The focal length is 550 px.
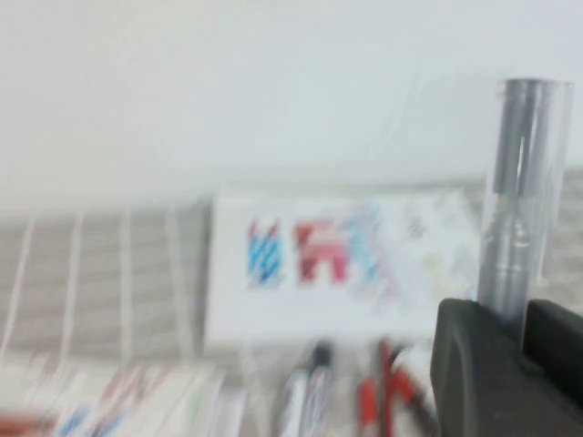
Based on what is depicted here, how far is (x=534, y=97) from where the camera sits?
108mm

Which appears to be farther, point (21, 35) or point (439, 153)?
point (439, 153)

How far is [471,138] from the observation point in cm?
69.6

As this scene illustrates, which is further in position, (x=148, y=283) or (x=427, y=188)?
(x=427, y=188)

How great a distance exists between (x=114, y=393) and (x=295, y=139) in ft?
1.178

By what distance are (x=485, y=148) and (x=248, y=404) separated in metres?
0.464

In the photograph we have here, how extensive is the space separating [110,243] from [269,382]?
25.2 cm

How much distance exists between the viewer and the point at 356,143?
0.666 m

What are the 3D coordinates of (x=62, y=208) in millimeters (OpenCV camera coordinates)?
(-254, -20, 632)

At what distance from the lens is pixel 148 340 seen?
0.481 meters

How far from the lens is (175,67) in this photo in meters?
0.566

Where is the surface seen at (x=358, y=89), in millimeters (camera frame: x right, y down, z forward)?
(82, -154, 625)

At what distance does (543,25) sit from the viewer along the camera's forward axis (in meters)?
0.623

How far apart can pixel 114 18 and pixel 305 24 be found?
0.613 ft

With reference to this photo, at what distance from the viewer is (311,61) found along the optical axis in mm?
593

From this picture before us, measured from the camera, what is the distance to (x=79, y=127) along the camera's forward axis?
582mm

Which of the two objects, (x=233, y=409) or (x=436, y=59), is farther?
(x=436, y=59)

